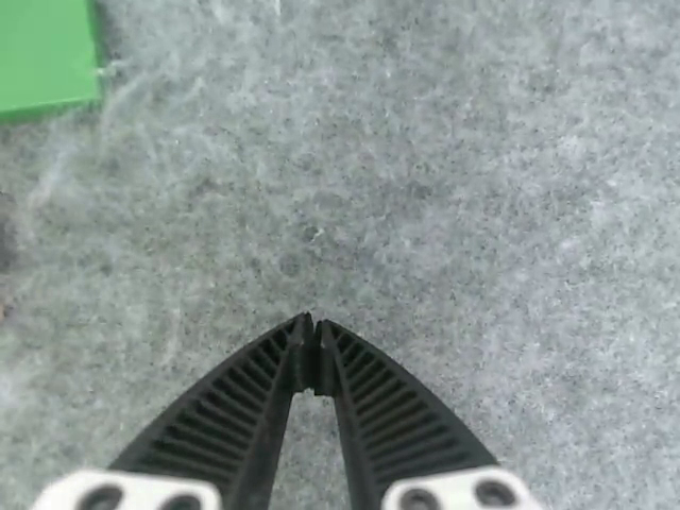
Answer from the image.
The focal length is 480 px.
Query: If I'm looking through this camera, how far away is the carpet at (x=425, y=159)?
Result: Around 14.8 centimeters.
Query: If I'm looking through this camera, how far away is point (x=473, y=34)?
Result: Around 15.2 centimeters.
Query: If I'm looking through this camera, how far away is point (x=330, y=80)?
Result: Around 14.6 centimeters.
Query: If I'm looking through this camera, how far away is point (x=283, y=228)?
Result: Around 14.0 centimeters.
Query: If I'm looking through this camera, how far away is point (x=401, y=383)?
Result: Around 10.1 centimeters.
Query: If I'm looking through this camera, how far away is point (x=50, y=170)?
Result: Around 13.4 centimeters.
